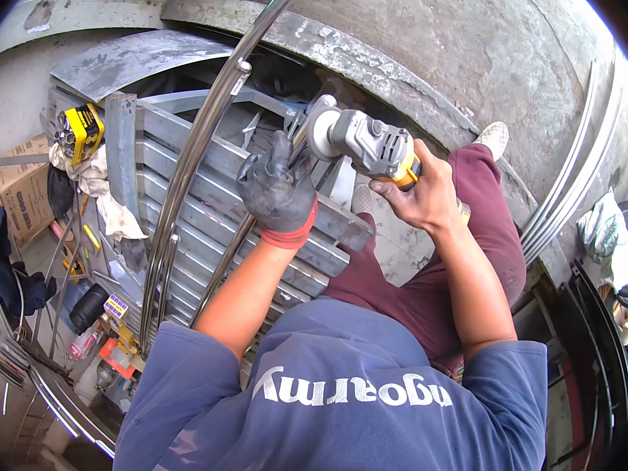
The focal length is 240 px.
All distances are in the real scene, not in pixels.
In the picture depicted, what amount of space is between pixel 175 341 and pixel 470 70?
1.160 m

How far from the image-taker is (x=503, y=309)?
0.284 meters

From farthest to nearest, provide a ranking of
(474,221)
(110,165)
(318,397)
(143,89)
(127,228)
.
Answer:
(143,89)
(474,221)
(127,228)
(110,165)
(318,397)

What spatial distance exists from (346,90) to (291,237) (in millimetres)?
799

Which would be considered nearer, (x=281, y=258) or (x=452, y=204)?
(x=452, y=204)

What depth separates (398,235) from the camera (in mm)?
1367

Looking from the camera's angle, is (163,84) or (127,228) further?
(163,84)

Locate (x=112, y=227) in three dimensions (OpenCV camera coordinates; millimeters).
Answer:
(-430, -20, 384)

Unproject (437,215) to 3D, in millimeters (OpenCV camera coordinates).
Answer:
(171, -28, 303)

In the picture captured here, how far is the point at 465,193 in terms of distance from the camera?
1.774 feet

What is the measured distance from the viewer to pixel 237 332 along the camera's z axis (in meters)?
0.342

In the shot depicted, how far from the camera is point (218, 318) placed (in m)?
0.334

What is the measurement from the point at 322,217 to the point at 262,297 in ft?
0.535

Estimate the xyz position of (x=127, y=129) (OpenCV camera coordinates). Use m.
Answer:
(-0.346, -0.202, 0.319)

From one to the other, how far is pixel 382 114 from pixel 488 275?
970mm

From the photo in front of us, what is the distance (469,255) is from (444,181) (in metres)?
0.118

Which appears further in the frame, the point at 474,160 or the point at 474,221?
the point at 474,160

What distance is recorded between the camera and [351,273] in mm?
634

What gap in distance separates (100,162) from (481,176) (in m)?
1.006

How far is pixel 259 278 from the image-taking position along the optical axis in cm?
36.4

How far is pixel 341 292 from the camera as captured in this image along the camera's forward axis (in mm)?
551

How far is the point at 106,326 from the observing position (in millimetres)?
1047

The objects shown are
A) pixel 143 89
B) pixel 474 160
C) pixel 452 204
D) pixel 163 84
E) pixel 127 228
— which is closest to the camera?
pixel 452 204
